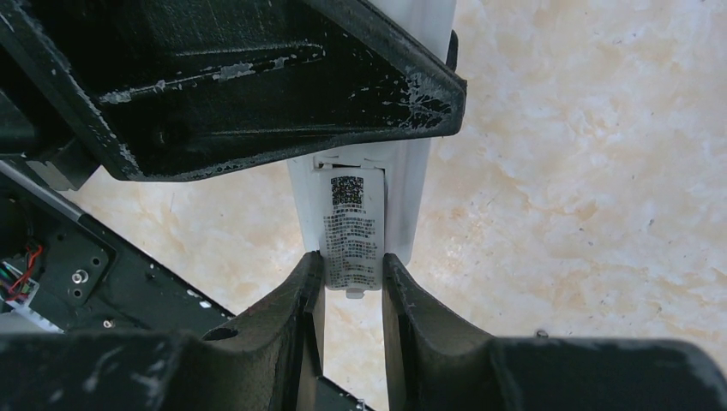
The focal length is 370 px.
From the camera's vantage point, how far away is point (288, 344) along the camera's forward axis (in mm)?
68

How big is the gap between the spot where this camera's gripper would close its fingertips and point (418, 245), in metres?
0.199

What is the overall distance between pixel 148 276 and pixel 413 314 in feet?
1.171

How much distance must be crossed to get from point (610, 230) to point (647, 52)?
151mm

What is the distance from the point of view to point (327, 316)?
0.358 meters

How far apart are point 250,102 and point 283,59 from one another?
1.6cm

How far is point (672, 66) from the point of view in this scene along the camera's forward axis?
11.82 inches

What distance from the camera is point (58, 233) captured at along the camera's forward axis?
34.9cm

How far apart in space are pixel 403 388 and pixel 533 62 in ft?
1.011

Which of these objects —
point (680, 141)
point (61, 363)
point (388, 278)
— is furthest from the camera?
point (680, 141)

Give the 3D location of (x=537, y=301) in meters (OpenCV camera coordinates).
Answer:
(0.161, 0.087, 0.342)

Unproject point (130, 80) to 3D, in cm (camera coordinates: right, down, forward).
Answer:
(-4.9, -2.7, 7.7)

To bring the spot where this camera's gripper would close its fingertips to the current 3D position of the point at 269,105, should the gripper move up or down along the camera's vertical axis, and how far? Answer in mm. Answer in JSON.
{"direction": "up", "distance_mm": 45}

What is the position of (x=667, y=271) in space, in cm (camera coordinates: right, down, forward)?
(27.4, 5.8, 33.0)

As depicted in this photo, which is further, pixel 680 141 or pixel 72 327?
pixel 72 327

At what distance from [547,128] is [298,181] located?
0.874 ft

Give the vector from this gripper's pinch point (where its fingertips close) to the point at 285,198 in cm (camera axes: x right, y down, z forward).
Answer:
(-6.7, -2.9, 19.0)

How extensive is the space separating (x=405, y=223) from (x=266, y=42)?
0.082 meters

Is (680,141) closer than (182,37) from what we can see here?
No

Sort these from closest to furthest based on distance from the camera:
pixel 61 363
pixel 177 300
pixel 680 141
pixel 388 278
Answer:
1. pixel 61 363
2. pixel 388 278
3. pixel 680 141
4. pixel 177 300

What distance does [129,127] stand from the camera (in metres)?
0.083

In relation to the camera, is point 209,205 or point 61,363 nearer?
point 61,363

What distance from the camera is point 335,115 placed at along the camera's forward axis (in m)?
0.089

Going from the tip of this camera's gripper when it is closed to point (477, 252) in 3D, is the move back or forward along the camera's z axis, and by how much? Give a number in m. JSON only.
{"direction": "forward", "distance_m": 0.189}

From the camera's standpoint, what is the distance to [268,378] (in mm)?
53

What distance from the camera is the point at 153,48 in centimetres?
7.9

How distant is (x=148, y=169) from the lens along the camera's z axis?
8.9cm
